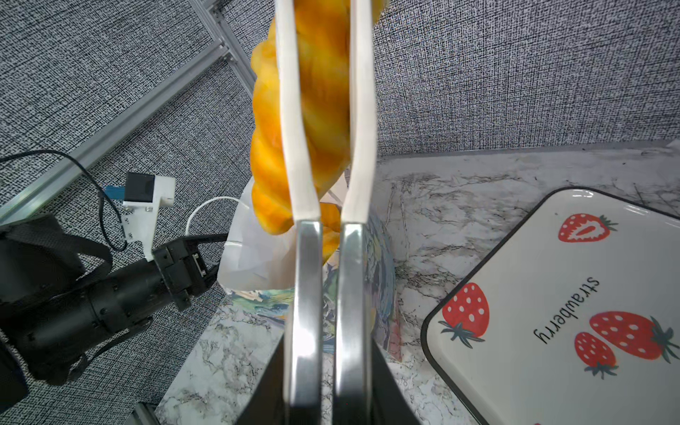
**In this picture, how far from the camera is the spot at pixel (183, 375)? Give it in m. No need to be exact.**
0.52 m

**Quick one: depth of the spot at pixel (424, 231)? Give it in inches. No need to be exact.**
19 in

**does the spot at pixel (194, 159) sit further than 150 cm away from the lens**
no

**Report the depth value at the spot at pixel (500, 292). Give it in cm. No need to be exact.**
35 cm

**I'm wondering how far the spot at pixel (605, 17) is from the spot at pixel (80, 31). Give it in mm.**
855 mm

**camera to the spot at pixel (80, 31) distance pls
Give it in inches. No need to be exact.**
17 in

